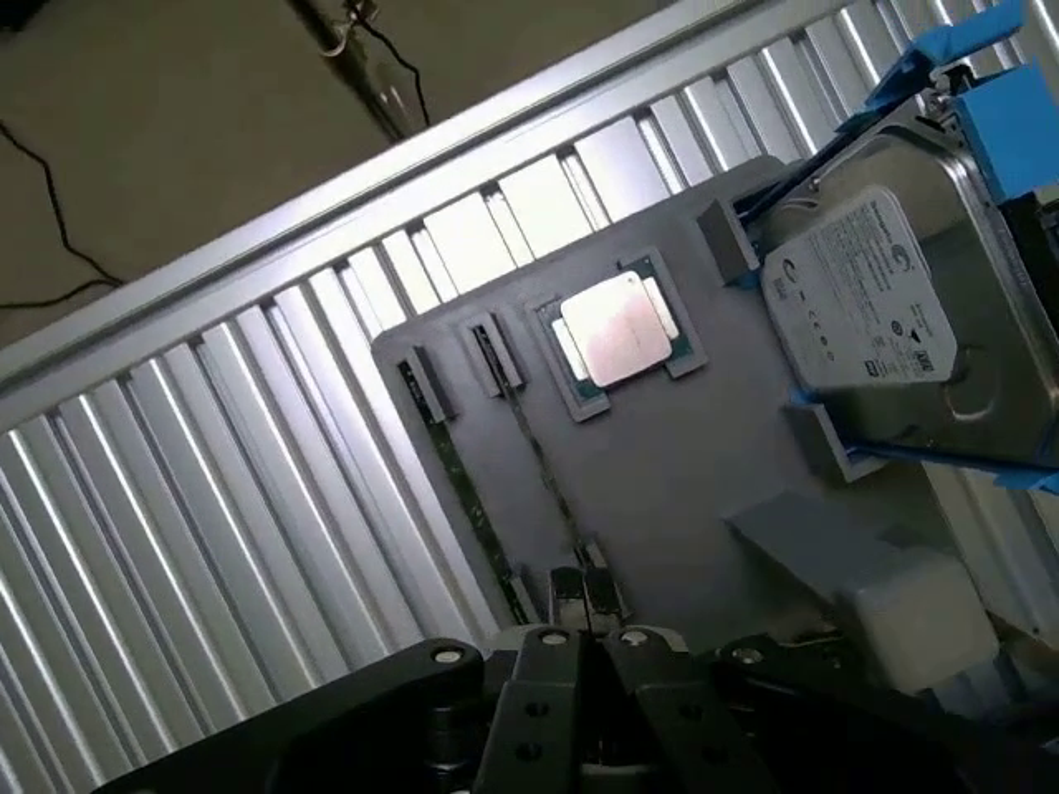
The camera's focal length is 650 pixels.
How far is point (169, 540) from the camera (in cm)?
31.4
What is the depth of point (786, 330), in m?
0.28
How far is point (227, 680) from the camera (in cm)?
31.4
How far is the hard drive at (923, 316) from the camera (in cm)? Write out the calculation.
True span ≈ 10.2 cm
Edges: (817, 172), (1031, 463)
Span in the image = sqrt((1031 - 817)^2 + (463 - 172)^2) = 361 px
Distance from the camera = focal length * true span / span in the image = 650 * 10.2 / 361 = 18.4 cm
